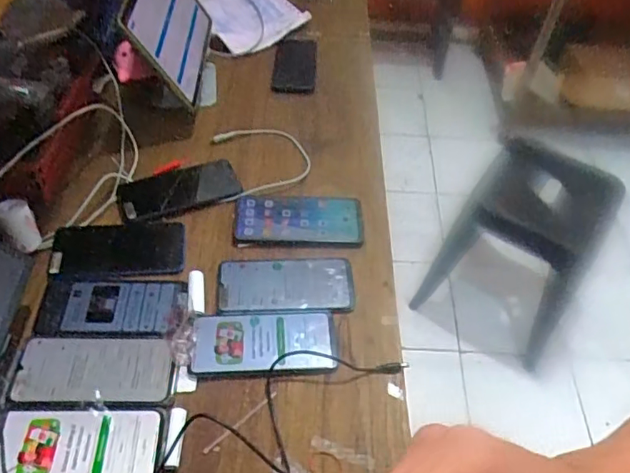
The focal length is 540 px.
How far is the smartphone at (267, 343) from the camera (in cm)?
61.7
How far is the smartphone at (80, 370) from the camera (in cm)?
58.5
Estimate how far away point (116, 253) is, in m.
0.685
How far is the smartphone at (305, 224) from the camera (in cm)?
73.2
